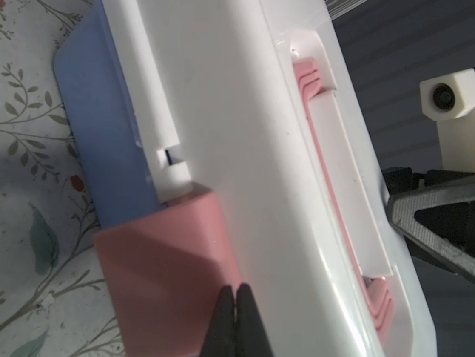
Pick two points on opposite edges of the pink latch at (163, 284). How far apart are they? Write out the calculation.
Real size ≈ 4.6 cm
Opposite edges: (111, 300), (236, 263)
Apparent size = √((236 − 111)² + (300 − 263)²) = 130 px
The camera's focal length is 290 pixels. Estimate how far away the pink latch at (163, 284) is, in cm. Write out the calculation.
Distance = focal length × real size / apparent size = 290 × 4.6 / 130 = 10.3 cm
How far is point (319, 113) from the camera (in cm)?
15.0
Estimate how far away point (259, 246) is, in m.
0.10
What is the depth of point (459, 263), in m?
0.17
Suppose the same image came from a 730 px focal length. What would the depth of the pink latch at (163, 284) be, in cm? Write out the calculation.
Distance = focal length × real size / apparent size = 730 × 4.6 / 130 = 25.8 cm
